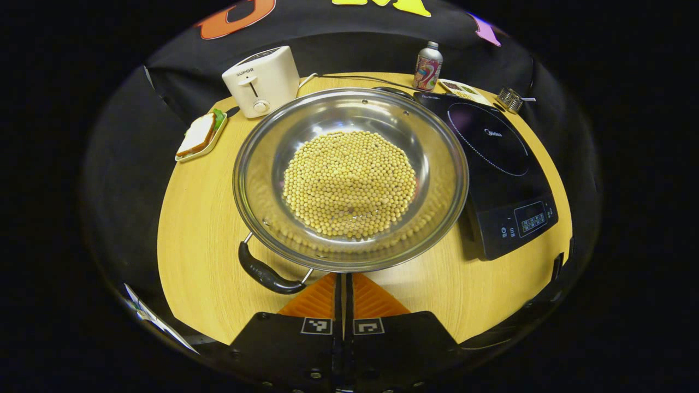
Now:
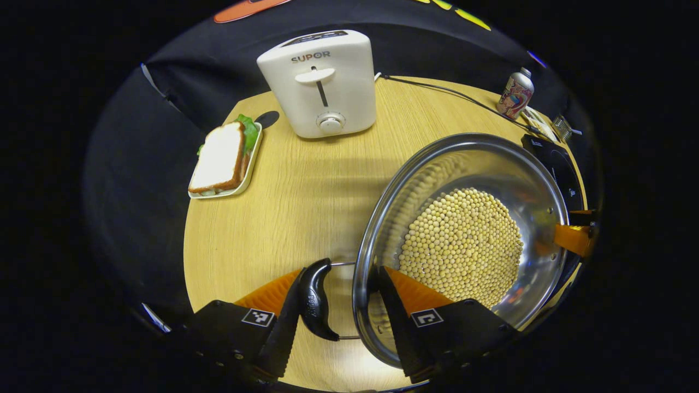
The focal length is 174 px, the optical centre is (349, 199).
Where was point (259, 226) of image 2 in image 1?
[213, 168]
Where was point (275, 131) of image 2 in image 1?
[235, 117]
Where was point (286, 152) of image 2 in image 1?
[239, 127]
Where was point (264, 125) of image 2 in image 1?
[229, 114]
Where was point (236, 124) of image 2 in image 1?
[210, 114]
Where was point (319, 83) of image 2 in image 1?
[250, 84]
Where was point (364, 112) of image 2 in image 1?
[280, 98]
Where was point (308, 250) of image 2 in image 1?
hidden
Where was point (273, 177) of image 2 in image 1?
[227, 142]
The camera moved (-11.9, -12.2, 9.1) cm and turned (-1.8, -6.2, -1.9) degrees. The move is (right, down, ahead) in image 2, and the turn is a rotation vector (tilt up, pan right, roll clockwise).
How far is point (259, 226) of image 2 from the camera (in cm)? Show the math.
In image 1: (213, 168)
Lens distortion: too large to triangulate
Depth ≈ 19.3 cm
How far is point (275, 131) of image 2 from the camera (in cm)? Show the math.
In image 1: (235, 117)
Lens distortion: too large to triangulate
Depth ≈ 25.7 cm
